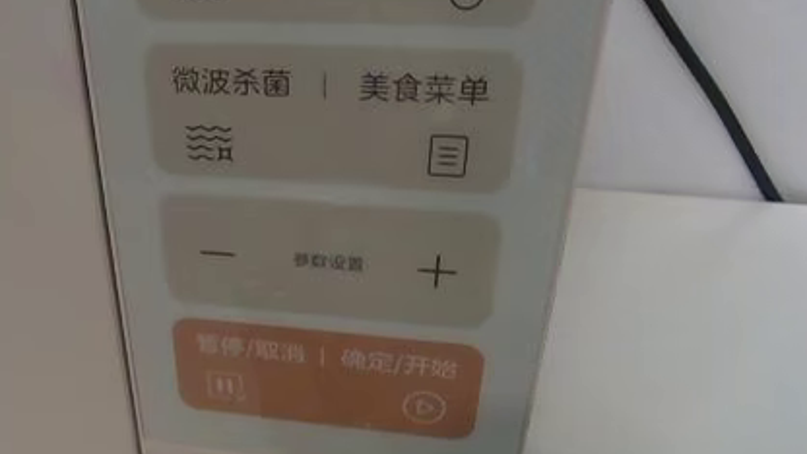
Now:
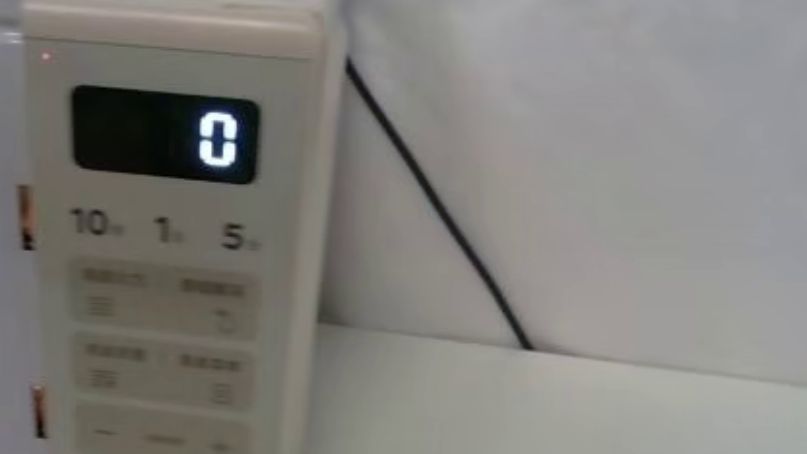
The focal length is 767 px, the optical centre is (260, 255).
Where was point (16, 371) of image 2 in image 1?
[52, 144]
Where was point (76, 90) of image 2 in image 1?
out of view
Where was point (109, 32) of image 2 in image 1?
out of view
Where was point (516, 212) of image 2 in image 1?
[775, 0]
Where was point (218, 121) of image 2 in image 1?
out of view
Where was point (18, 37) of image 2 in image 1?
out of view
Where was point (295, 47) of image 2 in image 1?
out of view
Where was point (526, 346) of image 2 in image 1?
[772, 199]
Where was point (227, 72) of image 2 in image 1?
out of view
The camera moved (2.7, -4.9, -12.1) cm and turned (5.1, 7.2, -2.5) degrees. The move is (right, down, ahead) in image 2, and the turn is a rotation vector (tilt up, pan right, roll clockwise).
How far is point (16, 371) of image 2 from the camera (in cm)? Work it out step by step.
Match in image 1: (52, 144)
Lens distortion: small
With the camera's turn undone = (52, 144) rotated by (-5.1, -7.2, 2.5) degrees = (-49, 198)
Parallax in y = 198 - 371 = -173 px
Pixels from centre = 198 - 255 = -57 px
Depth = (focal length * move down - pixels from centre * move ahead) / parallax = (767 * (-4.9) - (-57) * (-12.1)) / (-173) = (-3758.3 - 689.7) / (-173) = -4448 / (-173) = 25.7 cm
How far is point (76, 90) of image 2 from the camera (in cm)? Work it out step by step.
Match in image 1: out of view, so can't triangulate
Estimated depth ~ 21.1 cm
